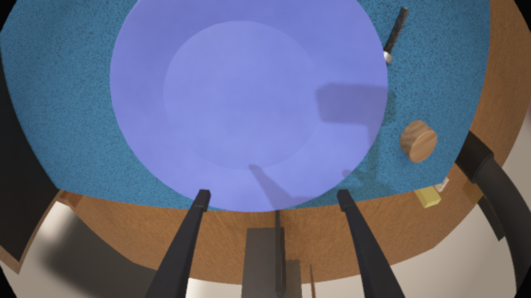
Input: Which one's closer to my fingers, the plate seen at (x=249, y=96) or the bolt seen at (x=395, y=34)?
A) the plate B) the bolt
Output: A
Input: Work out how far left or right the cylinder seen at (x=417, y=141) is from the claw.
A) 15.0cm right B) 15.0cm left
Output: A
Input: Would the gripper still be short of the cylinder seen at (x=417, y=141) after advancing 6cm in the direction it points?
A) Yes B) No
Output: B
